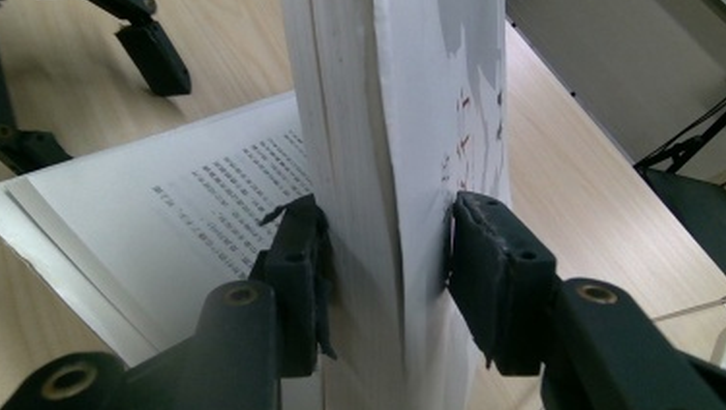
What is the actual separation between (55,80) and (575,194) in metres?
0.39

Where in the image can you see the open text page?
[184,192]

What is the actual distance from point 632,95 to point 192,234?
4.920 ft

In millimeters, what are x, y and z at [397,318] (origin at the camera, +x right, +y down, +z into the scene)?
(7, 23, 86)

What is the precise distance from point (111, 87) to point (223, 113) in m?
0.06

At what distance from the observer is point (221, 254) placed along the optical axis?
0.19 metres

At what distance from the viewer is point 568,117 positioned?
44.4 centimetres

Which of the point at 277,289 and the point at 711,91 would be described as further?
the point at 711,91

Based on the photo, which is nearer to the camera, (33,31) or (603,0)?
(33,31)

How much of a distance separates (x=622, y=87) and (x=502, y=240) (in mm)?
1532

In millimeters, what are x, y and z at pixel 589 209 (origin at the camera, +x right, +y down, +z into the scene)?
(199, 4, 373)

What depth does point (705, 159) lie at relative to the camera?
4.022ft

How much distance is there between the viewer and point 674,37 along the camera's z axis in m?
1.18

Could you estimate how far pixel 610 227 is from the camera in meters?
0.38

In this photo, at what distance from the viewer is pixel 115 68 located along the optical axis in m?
0.23

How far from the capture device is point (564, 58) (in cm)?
145.4

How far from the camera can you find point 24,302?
0.16 meters

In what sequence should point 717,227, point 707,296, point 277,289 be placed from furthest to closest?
point 717,227
point 707,296
point 277,289
